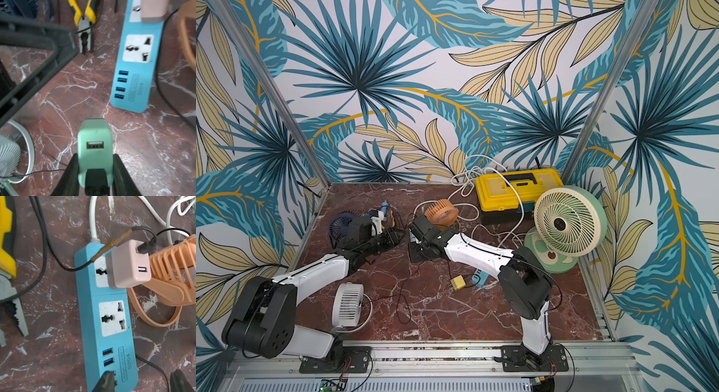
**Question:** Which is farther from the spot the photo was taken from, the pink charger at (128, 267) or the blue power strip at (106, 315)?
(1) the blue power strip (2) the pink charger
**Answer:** 1

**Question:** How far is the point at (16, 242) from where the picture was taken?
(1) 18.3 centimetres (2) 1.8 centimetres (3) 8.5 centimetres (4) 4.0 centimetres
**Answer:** 1

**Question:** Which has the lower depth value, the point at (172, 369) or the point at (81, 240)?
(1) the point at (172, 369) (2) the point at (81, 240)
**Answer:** 2

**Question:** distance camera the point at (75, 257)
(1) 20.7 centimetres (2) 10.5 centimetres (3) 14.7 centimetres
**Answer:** 1

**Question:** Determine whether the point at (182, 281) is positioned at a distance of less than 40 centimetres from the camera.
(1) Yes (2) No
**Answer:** 1

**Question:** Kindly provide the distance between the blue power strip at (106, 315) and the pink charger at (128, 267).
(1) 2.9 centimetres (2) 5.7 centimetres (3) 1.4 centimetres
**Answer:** 2

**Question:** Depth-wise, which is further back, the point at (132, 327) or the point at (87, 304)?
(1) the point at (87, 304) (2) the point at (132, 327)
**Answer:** 2

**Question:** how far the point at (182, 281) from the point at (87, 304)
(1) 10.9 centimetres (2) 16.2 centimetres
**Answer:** 1

